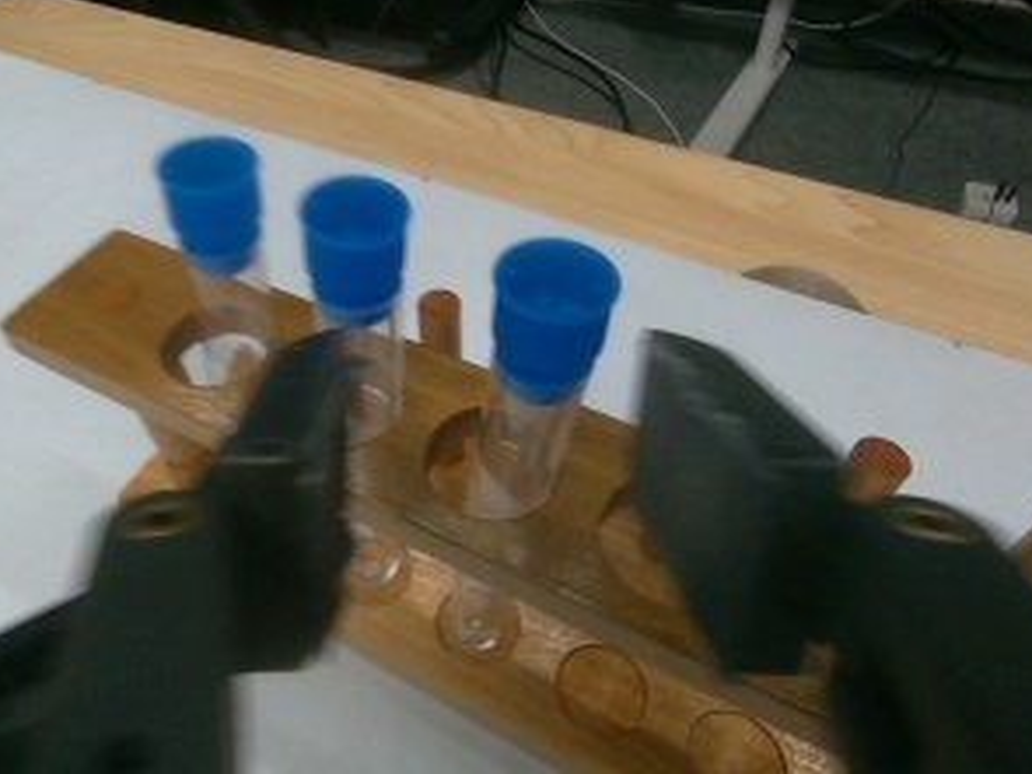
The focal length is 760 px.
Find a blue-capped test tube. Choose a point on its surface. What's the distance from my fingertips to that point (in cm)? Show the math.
Where the fingertips would meet: pixel (478, 396), depth ≈ 11.2 cm
Blue-capped test tube: pixel (355, 204), depth ≈ 11.2 cm
Forward = object depth − fingertip depth = 11.2 − 11.2 = 0.0 cm
Right of the fingertips ≈ -1.8 cm
Down from the fingertips ≈ -2.8 cm
Distance = √(forward² + right² + down²) = √(0.0² + (-1.8)² + (-2.8)²) = 3.3 cm
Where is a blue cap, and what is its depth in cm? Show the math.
Pixel: (557, 278)
Edges: (521, 394), (568, 244)
Size in the image = √((568 − 521)² + (394 − 244)²) = 157 px
Real size ≈ 2.1 cm
Distance from the camera = focal length × real size ÷ size in the image = 760 × 2.1 ÷ 157 = 10.2 cm
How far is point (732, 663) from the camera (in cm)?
7.6
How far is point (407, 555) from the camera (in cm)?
19.1
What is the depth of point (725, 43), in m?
1.632
